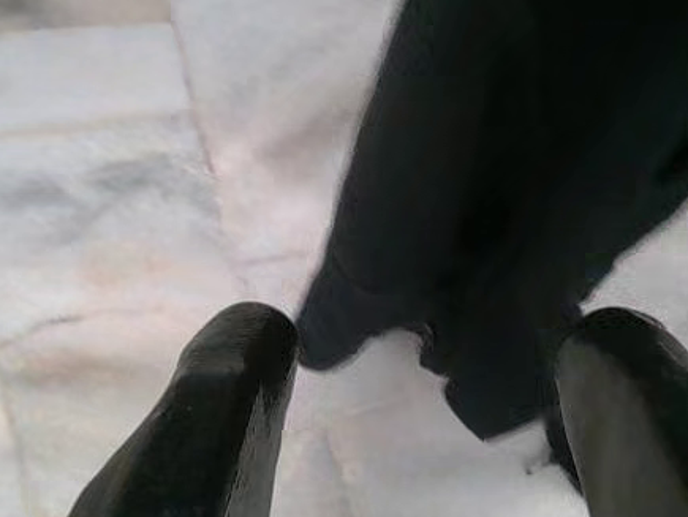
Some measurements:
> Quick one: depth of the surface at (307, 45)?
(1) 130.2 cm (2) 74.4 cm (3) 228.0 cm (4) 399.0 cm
2
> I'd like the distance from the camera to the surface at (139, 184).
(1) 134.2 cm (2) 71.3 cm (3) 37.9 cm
2
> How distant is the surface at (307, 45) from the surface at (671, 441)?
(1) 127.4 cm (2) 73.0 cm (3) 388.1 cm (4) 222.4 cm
2
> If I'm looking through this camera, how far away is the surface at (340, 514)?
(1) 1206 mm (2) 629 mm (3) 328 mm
2
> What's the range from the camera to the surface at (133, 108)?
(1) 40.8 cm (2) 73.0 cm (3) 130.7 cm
2
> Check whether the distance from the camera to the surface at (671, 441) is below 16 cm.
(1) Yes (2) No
1
